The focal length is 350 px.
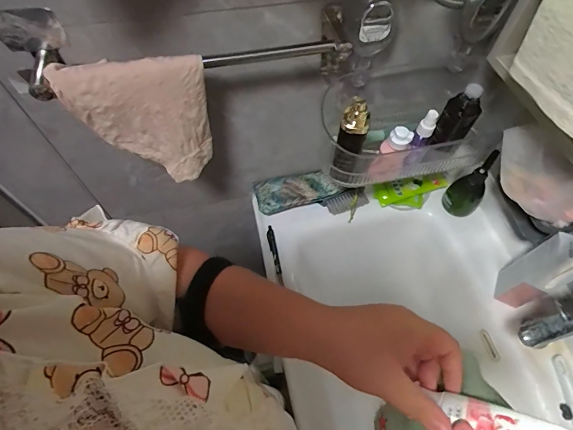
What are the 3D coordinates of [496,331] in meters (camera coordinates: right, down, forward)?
(0.383, 0.211, 0.638)

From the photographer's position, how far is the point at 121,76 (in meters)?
0.41

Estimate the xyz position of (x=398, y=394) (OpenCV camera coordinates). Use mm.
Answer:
(82, 131, 256)

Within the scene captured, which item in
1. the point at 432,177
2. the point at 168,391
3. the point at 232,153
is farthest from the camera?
the point at 432,177

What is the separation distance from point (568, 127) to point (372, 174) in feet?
0.82

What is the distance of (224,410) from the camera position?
21.3 centimetres

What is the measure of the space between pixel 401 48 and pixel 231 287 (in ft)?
1.46

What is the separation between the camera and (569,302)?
0.46 meters

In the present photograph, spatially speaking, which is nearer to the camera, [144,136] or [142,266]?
[142,266]

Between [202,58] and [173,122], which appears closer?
[202,58]

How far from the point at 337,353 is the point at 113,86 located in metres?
0.38

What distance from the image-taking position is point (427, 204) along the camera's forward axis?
0.75 m

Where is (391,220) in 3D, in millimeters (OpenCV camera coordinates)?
(226, 13, 759)

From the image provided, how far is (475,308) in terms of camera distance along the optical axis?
0.68 meters

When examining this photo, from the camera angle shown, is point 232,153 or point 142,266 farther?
point 232,153

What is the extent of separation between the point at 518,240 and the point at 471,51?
0.36 m

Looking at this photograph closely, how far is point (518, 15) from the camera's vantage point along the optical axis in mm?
490

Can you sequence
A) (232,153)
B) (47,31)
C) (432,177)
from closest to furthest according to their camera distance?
(47,31) → (232,153) → (432,177)

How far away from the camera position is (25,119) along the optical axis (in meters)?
0.49

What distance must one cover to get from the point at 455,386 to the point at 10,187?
70.3cm

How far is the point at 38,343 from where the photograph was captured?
0.18 m

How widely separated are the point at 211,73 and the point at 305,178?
300 millimetres

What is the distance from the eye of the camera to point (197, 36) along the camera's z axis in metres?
0.45
